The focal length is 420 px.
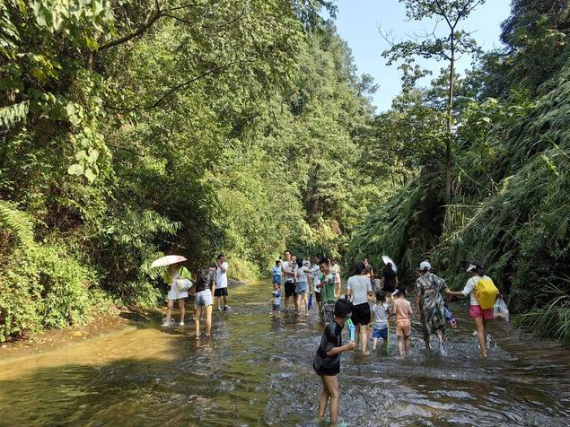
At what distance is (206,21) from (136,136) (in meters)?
4.62

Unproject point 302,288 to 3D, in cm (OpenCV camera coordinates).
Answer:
(54, 237, 1338)

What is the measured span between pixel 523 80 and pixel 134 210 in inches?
661

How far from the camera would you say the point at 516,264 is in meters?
10.3

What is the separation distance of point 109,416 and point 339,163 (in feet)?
137

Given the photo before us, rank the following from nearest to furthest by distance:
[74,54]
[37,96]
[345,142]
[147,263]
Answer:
[37,96], [74,54], [147,263], [345,142]

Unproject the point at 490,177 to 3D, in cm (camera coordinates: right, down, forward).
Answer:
(669, -118, 1375)

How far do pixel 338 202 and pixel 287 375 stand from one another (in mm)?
39361

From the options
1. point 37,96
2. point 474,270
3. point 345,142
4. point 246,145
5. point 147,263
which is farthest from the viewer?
point 345,142

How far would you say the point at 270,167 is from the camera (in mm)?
33775

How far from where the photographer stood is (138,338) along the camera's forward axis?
9.49 m

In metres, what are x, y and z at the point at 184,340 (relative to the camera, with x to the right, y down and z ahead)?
(-2.26, 2.86, 9.52)

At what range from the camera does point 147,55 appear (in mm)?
12643

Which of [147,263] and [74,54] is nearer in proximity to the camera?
[74,54]

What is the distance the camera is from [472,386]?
639 centimetres

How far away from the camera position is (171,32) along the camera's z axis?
45.9ft

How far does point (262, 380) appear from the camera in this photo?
6709 mm

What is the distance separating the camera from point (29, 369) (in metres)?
6.96

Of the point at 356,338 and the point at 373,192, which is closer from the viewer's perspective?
the point at 356,338

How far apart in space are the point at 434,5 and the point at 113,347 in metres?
15.0

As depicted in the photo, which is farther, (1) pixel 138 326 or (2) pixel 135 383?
(1) pixel 138 326

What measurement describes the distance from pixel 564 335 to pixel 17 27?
11138mm

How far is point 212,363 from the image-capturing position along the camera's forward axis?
7.65 metres
